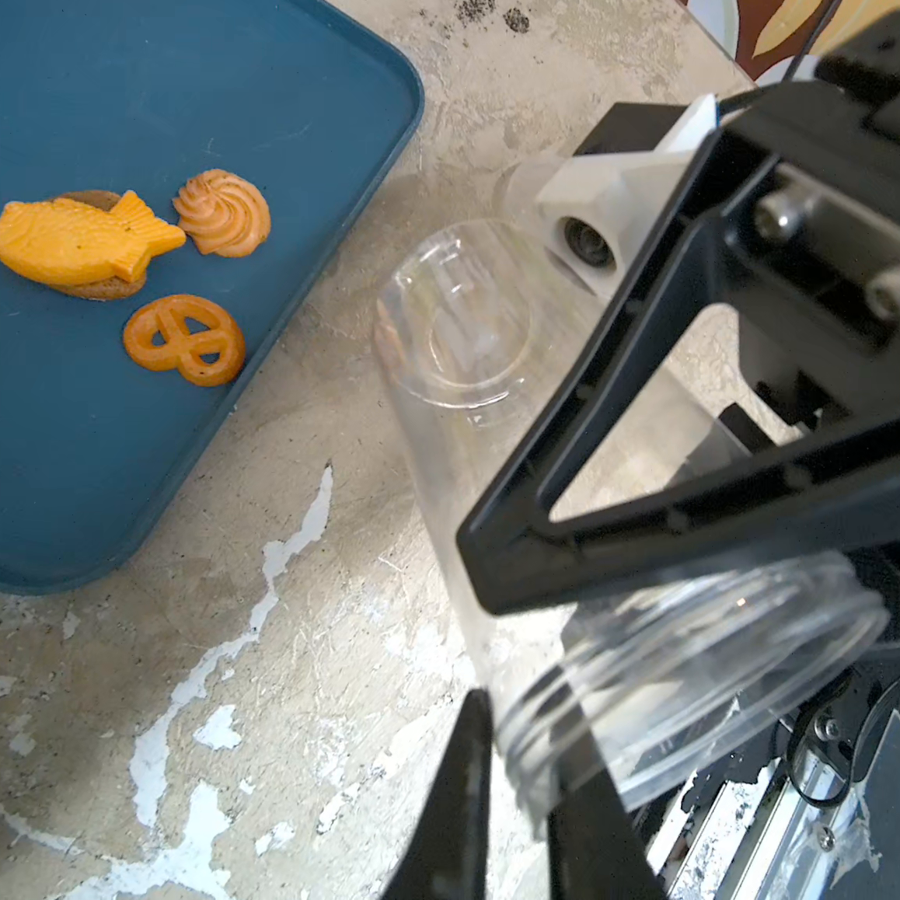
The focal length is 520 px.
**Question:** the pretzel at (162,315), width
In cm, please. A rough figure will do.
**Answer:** Approximately 3 cm.

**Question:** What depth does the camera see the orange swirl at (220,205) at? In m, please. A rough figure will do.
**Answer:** Approximately 0.24 m.

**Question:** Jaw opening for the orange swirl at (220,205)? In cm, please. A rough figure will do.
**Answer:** Approximately 4 cm.

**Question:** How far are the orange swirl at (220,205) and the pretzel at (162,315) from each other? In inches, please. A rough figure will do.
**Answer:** Approximately 2 in.

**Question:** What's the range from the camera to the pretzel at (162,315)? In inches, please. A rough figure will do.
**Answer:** Approximately 9 in.

